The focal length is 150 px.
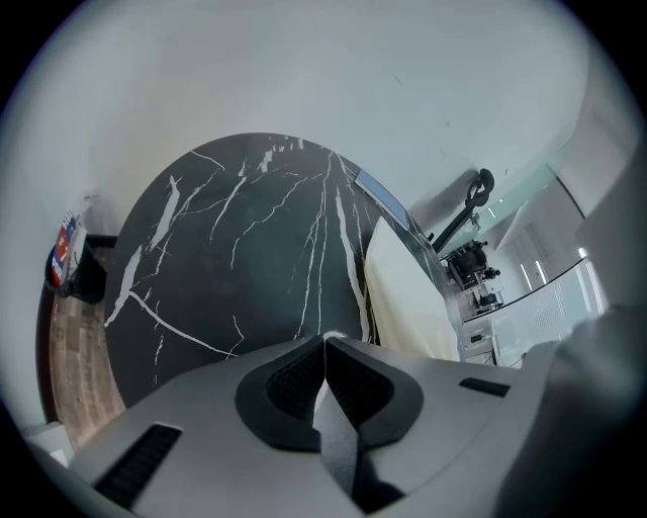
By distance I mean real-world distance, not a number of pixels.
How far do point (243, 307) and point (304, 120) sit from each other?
467 mm

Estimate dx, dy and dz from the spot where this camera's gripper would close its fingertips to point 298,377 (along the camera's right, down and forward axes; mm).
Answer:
(-21, 11, -39)

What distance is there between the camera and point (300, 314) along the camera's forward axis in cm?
13.0

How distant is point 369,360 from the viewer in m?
0.069

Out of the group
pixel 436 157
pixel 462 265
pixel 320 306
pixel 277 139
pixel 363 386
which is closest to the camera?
pixel 363 386

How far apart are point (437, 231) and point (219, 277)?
5.038 feet

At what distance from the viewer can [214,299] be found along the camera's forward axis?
9.7 cm

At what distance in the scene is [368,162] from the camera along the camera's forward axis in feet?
1.611

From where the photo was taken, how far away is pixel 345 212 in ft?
0.858

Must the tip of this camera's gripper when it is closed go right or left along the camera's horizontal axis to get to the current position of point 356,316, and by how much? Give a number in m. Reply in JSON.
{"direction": "right", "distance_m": 0.031}

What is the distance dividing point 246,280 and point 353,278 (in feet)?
0.414

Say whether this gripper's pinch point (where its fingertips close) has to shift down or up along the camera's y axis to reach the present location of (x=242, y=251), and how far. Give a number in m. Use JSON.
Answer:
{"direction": "up", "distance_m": 0.061}

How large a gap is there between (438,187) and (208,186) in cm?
98.7

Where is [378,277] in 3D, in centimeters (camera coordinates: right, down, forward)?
(7.4, 2.3, 19.2)

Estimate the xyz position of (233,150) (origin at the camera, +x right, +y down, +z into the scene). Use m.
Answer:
(-0.135, -0.168, 0.182)

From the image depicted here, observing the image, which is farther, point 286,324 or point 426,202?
point 426,202

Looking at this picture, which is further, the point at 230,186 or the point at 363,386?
the point at 230,186

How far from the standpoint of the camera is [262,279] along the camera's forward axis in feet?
0.411

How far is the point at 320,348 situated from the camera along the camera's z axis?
9.6 cm

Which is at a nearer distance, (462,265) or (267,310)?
(267,310)

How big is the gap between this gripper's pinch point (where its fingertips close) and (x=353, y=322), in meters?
0.056

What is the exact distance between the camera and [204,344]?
0.260ft

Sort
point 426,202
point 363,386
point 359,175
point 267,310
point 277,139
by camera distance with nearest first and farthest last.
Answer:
point 363,386 → point 267,310 → point 277,139 → point 359,175 → point 426,202

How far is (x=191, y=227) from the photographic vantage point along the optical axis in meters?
0.108

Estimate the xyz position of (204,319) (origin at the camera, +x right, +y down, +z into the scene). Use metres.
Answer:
(-0.082, 0.041, 0.087)

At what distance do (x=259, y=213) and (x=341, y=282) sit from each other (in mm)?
121

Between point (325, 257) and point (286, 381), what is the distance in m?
0.135
